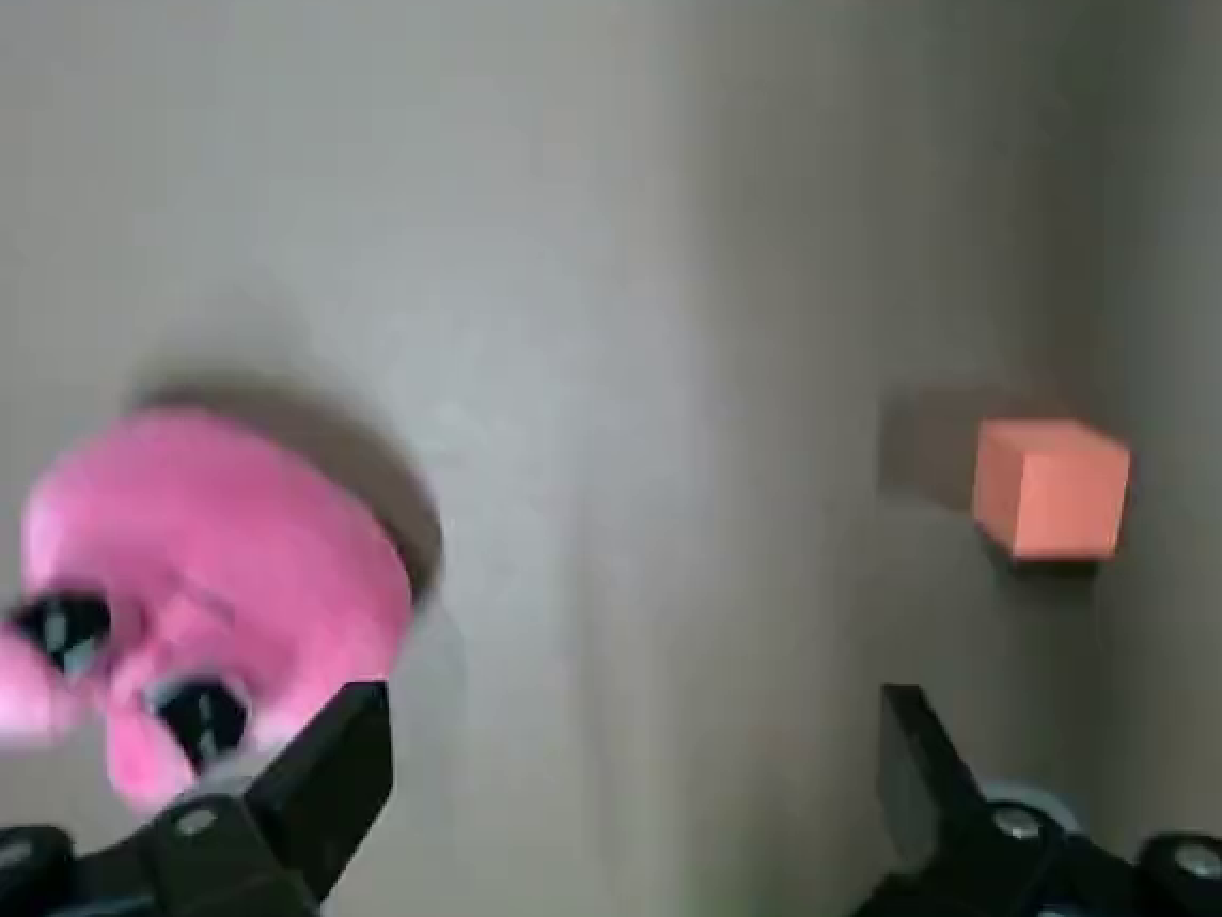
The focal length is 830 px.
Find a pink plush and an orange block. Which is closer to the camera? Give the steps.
Pink plush: at (199, 588), depth ≈ 37.7 cm
Orange block: at (1050, 488), depth ≈ 45.6 cm
Comparison: 37.7 < 45.6
Closer: pink plush
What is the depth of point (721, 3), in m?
0.440
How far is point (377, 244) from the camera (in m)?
0.465
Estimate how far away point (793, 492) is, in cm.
51.8
